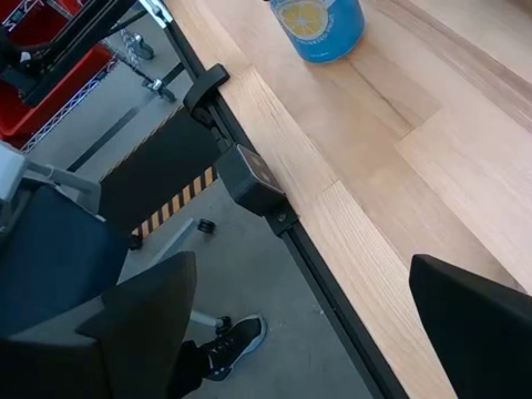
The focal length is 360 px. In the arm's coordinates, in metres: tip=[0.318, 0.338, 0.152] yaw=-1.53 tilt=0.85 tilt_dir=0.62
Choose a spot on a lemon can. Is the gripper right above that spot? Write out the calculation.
Lemon can: pixel (321, 22)
Going straight down, the gripper lands at: (411, 292)
Offset right in the picture ≈ -0.037 m
Offset up in the picture ≈ 0.209 m
Picture right, in the arm's axes = (cos(yaw), sin(yaw)) = (cos(-1.53), sin(-1.53)) = (0.041, -0.999)
Picture up, in the arm's axes = (-sin(yaw), cos(yaw)) = (0.999, 0.041)
Move = offset right × picture right + offset up × picture up = -0.037 × (0.041, -0.999) + 0.209 × (0.999, 0.041) = (0.207, 0.046) m
New position = tip + move = (0.318, 0.338) + (0.207, 0.046) = (0.525, 0.384) m
Length of the move = √(0.207² + 0.046²) = 0.212 m
Lined up (within 0.02 m)? 0.212 ≥ 0.02, so no
